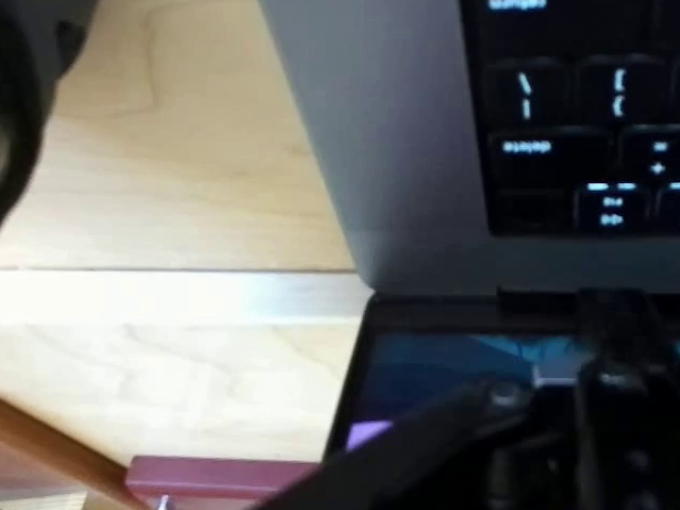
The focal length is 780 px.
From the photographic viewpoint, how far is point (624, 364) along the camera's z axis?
0.407 feet

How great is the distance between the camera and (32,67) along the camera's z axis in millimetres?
129

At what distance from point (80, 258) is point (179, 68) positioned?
94mm

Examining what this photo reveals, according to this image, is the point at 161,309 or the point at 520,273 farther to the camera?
the point at 161,309

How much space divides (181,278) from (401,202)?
0.09 meters

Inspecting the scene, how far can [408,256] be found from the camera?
0.21 meters

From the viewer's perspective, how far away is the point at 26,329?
0.27 m

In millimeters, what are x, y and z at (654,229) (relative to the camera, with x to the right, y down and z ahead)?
(77, -6, 182)

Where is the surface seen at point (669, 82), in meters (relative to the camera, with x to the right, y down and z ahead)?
(0.066, -0.035, 0.148)

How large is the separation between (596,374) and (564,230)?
0.07 meters

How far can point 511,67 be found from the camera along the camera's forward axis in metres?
0.15

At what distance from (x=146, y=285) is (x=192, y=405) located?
2.26 inches

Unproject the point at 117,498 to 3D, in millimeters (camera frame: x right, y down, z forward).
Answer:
(-90, 101, 343)

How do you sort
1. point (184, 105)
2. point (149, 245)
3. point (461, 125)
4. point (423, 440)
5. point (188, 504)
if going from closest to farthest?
point (423, 440)
point (461, 125)
point (184, 105)
point (149, 245)
point (188, 504)

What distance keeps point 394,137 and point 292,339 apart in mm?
92

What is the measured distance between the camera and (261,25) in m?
0.17

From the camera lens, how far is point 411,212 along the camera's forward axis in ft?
0.64

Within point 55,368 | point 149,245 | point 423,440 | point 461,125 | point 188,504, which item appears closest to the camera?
point 423,440

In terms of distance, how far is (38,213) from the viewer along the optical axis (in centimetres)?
24.6

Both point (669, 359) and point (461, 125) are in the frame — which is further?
point (461, 125)

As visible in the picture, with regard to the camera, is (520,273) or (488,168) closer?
(488,168)

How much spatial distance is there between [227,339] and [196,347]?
0.042 ft

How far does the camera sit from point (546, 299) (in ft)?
0.70
